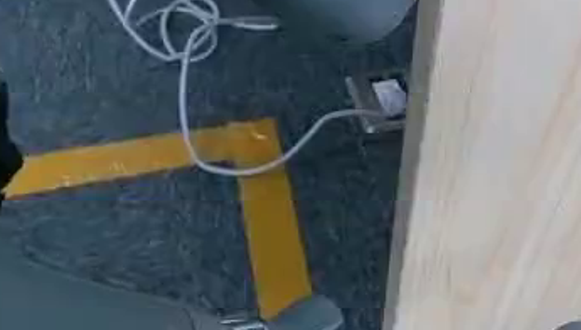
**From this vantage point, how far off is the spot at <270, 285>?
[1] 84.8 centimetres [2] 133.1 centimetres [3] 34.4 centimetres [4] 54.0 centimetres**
[1] 84.8 centimetres

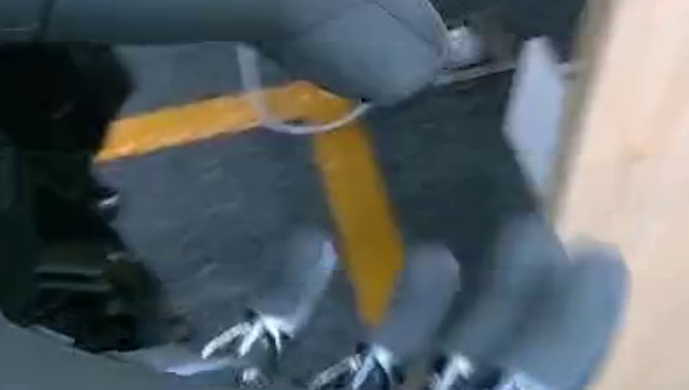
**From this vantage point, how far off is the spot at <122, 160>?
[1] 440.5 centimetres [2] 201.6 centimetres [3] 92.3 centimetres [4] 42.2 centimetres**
[3] 92.3 centimetres

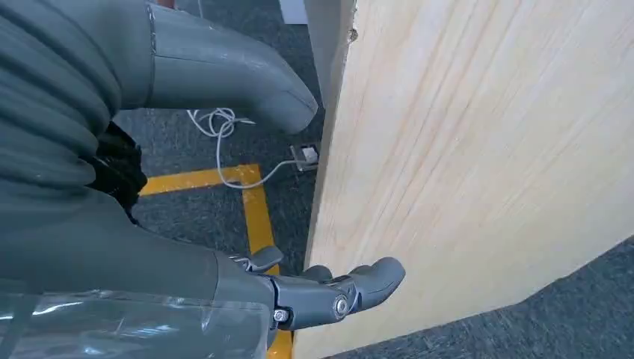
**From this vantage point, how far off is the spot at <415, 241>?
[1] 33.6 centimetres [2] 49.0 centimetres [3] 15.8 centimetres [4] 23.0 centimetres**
[1] 33.6 centimetres

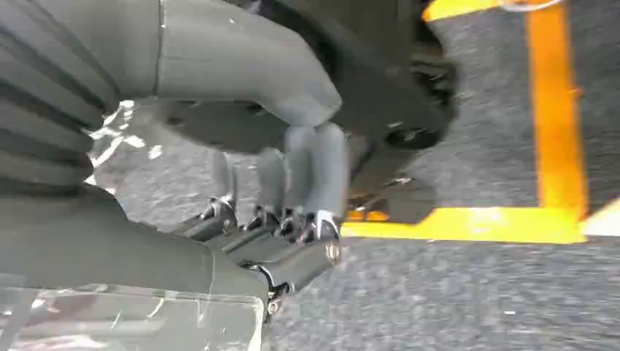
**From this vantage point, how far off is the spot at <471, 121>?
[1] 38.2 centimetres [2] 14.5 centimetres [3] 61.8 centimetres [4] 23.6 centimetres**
[3] 61.8 centimetres

